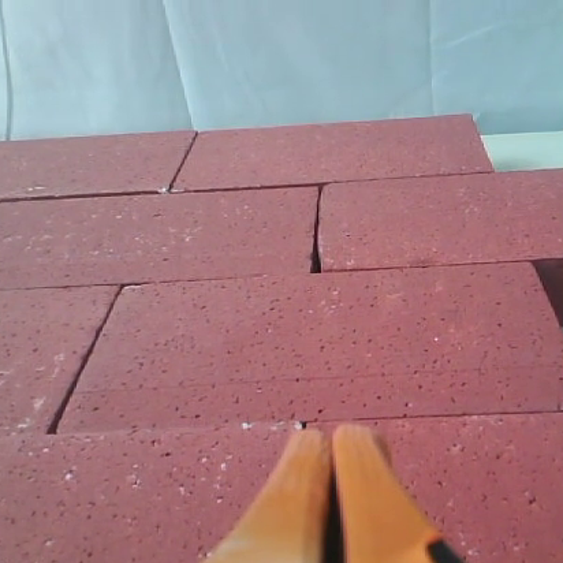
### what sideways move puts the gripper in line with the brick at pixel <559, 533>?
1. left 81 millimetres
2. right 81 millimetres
2.

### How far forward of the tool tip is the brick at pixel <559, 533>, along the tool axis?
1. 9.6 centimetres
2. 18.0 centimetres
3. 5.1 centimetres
1.

